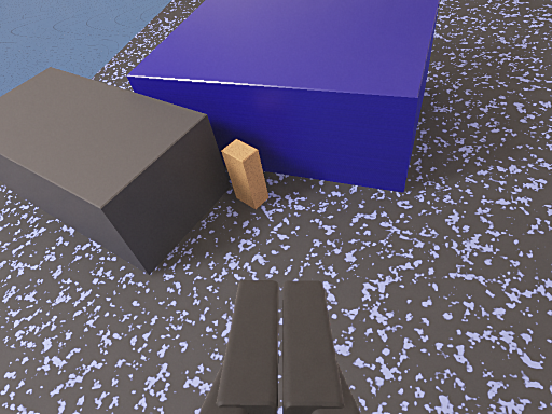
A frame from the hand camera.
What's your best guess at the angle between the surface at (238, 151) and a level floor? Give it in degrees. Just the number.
1

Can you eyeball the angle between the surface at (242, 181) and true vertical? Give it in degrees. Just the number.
0

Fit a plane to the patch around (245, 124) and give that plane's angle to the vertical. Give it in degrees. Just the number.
0

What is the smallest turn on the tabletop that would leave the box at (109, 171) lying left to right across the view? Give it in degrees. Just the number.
33

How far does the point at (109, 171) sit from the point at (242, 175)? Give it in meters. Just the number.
0.10

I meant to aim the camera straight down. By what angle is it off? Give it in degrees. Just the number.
42

